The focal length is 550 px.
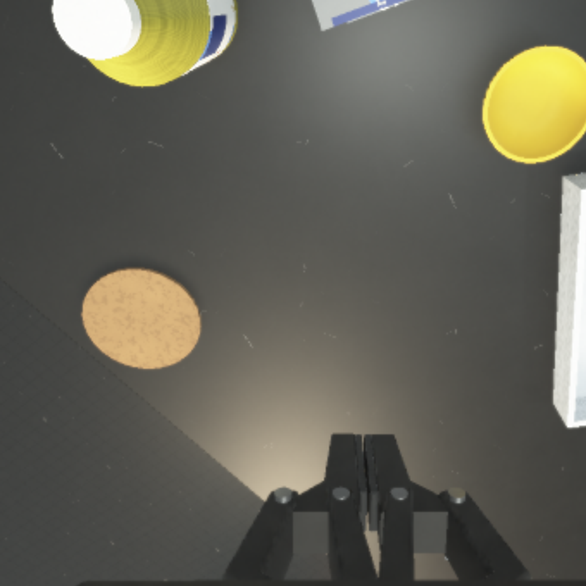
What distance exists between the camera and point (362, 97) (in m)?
0.400

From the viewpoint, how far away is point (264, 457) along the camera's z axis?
0.575 m

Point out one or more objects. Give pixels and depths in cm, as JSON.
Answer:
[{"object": "coaster", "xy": [142, 317], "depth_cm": 49.5}, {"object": "bowl", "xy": [540, 104], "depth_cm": 39.1}, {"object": "bottle", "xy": [152, 16], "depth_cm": 24.1}]

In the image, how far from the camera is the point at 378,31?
378 millimetres

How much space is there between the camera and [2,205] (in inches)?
17.93

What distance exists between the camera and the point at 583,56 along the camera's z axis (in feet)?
1.237

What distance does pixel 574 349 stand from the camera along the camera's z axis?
1.497 feet

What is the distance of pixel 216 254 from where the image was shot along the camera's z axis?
1.533 feet

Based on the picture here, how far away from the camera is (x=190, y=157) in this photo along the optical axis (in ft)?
1.407
